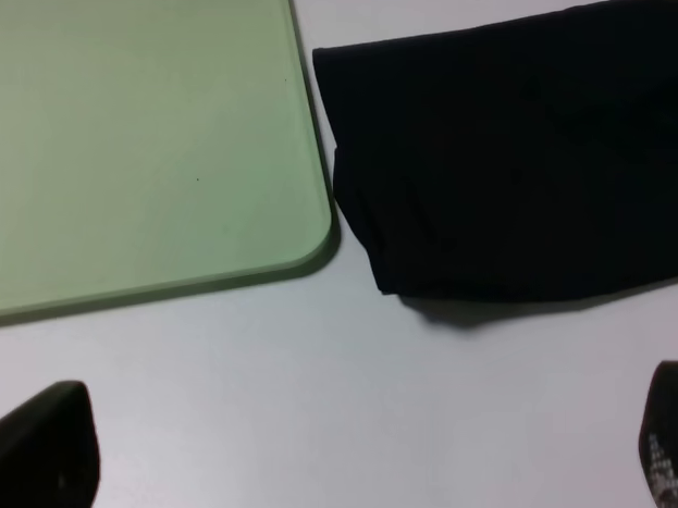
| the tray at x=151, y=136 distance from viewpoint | 48 cm |
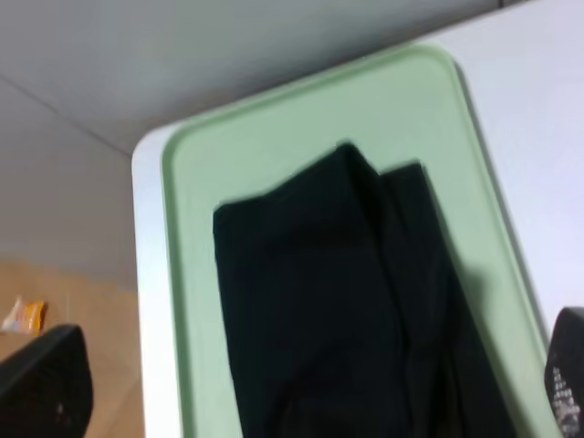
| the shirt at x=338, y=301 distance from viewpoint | 37 cm |
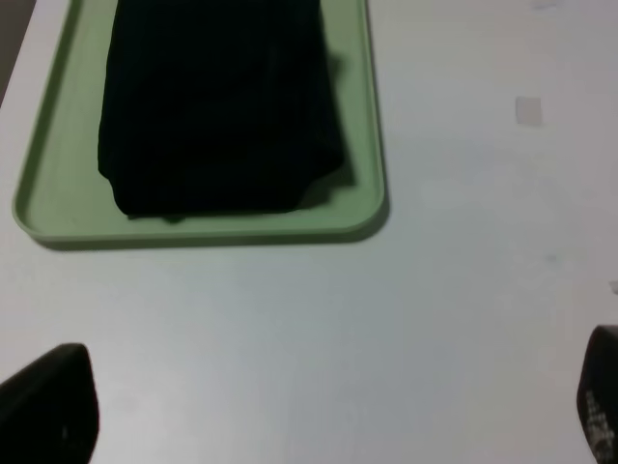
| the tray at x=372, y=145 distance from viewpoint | 46 cm |
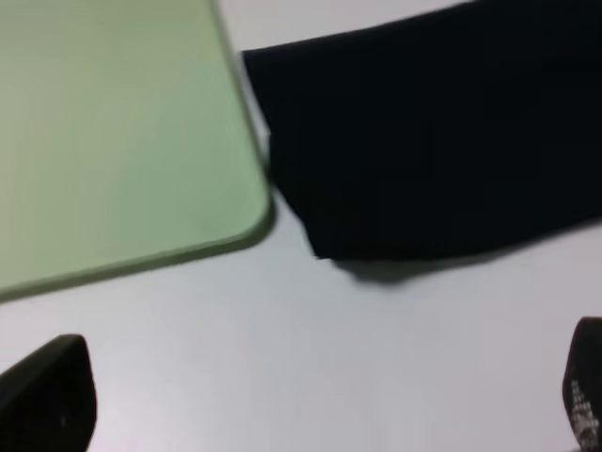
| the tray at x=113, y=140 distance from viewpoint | 48 cm |
